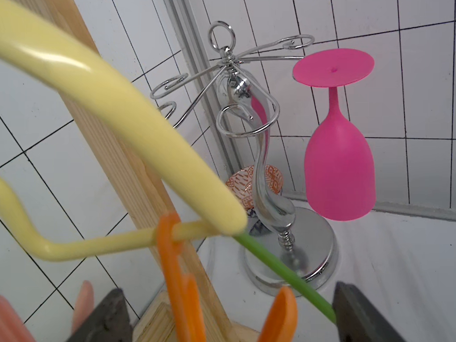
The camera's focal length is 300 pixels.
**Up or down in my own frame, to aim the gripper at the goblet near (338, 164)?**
You'd move down.

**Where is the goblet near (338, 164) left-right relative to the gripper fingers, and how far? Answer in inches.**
Probably 4.8 in right.

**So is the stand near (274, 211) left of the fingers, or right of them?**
Should be right.

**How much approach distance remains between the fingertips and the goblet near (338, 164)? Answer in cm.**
The goblet near (338, 164): 20.7 cm.

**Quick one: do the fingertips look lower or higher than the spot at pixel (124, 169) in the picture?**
In the picture, the fingertips appear lower than the spot at pixel (124, 169).

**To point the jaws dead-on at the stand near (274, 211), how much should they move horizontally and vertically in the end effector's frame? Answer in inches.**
Go 2.7 in right and 7.7 in down.

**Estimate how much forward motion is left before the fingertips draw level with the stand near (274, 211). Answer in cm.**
Roughly 25.7 cm ahead of the tips.

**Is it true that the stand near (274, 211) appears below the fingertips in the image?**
No.

